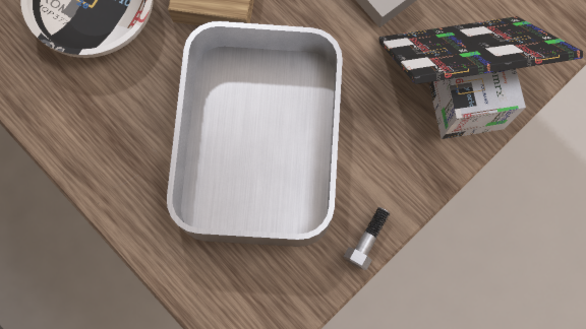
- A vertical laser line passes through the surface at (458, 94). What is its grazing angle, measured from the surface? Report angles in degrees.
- 89°.
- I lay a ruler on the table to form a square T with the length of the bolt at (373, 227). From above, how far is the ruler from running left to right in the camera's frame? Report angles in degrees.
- 32°.
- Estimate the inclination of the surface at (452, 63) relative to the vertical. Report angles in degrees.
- 35°.
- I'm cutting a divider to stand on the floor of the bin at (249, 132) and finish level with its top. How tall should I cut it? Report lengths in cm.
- 3.7cm.
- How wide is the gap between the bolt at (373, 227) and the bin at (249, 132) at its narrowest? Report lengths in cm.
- 1.8cm.
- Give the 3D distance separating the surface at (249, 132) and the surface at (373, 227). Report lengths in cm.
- 11.0cm.
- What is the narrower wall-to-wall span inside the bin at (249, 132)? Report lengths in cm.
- 10.0cm.
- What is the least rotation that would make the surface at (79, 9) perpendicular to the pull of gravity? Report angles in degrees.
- 0°.
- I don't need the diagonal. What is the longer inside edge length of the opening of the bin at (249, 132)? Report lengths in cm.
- 13.7cm.
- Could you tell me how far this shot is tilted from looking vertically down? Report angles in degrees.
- 13°.
